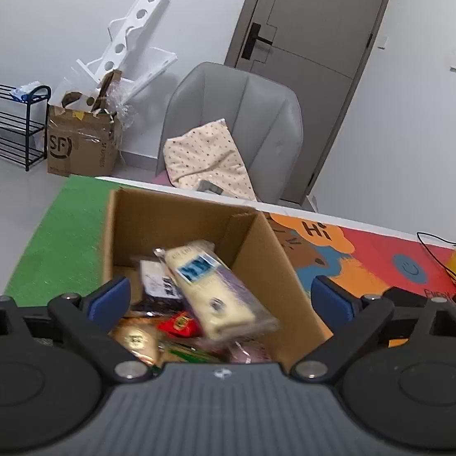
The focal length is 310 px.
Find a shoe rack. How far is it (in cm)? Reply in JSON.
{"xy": [3, 120], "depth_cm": 172.7}
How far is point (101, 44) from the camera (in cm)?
158.8
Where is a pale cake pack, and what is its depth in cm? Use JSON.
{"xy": [217, 289], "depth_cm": 24.6}
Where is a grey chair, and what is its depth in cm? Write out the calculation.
Location: (241, 123)
Opposite edges: (165, 112), (301, 149)
Size in the image = √((301 − 165)² + (149 − 112)²) = 141 px
Actual size ≈ 46.7 cm
Depth = focal length × actual size / size in the image = 310 × 46.7 / 141 = 102.7 cm
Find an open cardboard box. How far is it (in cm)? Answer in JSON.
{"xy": [258, 252], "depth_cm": 31.6}
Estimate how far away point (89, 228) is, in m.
0.38
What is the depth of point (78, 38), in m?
1.54
